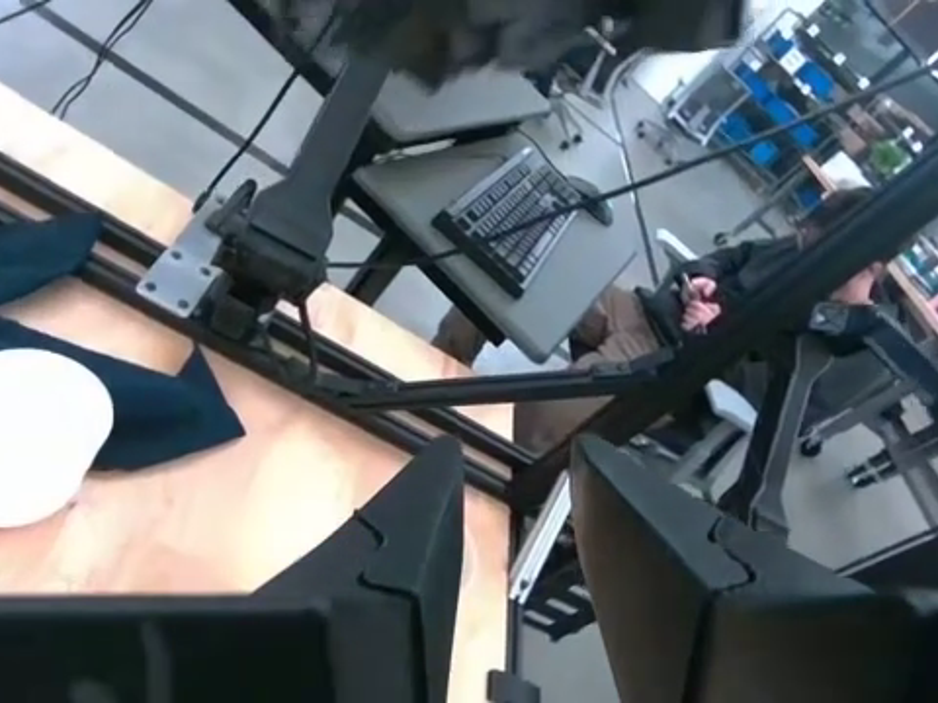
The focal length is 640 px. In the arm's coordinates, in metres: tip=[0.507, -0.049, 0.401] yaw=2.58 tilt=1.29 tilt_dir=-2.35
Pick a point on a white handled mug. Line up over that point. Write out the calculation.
White handled mug: pixel (12, 442)
Spot straight below the gripper: below the image
Error right in the image: about -0.112 m
Error up in the image: about 0.188 m
Image right, in the arm's axes = (cos(yaw), sin(yaw)) = (cos(2.58), sin(2.58)) = (-0.846, 0.533)
Image up, in the arm's axes = (-sin(yaw), cos(yaw)) = (-0.533, -0.846)
Move = error right * image right + error up * image up = -0.112 * (-0.846, 0.533) + 0.188 * (-0.533, -0.846) = (-0.005, -0.219) m
Target = tip + move = (0.507, -0.049) + (-0.005, -0.219) = (0.502, -0.268) m
Distance to move = sqrt((-0.005)^2 + (-0.219)^2) = 0.219 m
Lined up before moving (within 0.02 m)? 0.219 >= 0.02, so no
